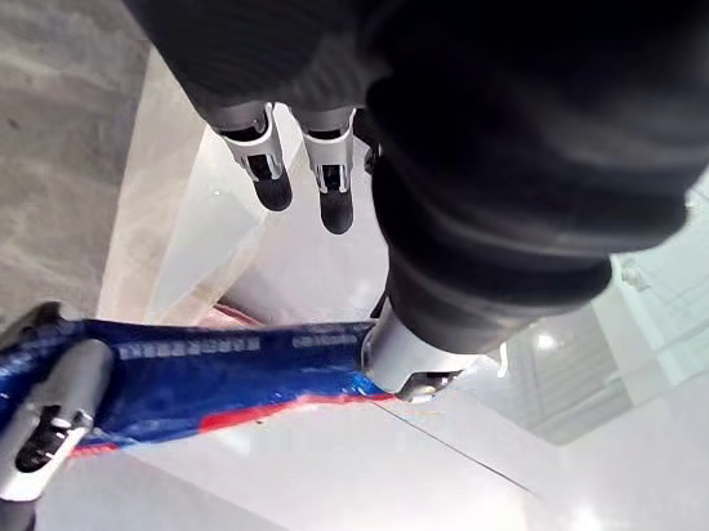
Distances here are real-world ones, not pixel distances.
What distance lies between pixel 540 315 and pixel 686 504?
4.614ft

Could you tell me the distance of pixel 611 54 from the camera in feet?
0.153

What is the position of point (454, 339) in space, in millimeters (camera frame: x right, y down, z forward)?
(19, 14, 70)

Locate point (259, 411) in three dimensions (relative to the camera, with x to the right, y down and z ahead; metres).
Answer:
(-0.037, 0.057, 0.154)

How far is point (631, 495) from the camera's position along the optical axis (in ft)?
3.235

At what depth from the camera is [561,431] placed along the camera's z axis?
0.970 meters

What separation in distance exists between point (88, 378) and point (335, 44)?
138mm

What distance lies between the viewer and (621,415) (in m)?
0.898

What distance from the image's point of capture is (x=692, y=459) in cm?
89.8

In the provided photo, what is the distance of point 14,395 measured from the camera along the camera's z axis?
13.9cm

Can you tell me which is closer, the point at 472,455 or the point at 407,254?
the point at 407,254

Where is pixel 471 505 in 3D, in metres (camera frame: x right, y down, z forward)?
(0.340, 0.699, 1.082)

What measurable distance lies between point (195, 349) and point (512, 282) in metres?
0.133

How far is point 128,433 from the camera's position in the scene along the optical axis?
14.6 cm

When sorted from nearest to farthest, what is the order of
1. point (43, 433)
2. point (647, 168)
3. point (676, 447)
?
point (647, 168) → point (43, 433) → point (676, 447)

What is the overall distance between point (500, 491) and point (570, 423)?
282mm

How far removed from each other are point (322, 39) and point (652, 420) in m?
1.160

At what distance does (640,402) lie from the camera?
0.869 m

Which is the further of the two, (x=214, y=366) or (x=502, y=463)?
(x=502, y=463)

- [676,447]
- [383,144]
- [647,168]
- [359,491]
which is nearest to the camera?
[647,168]

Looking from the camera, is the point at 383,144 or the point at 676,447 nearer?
the point at 383,144

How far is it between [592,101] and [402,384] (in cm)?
9.2

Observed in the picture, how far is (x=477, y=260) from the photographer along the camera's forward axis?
6.2cm
